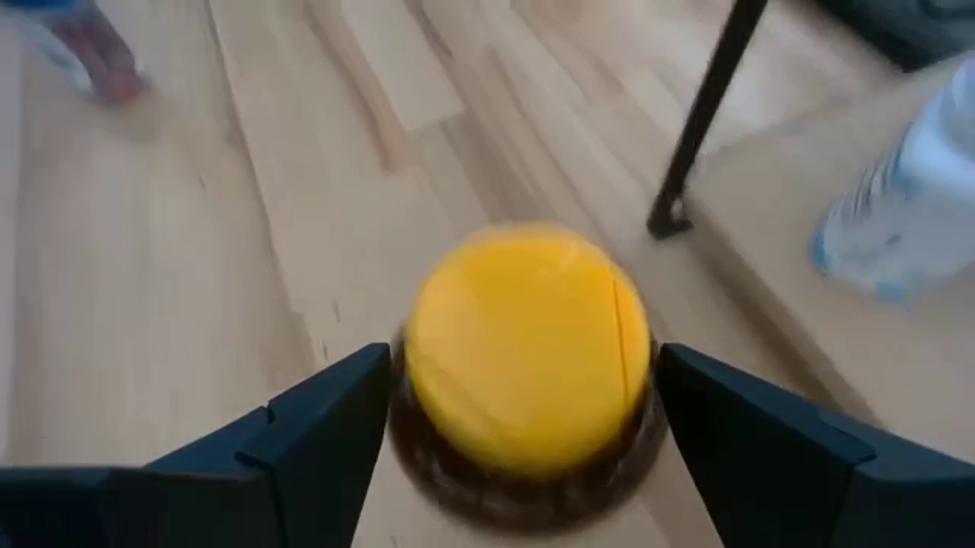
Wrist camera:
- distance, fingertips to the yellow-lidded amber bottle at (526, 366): 0.02 meters
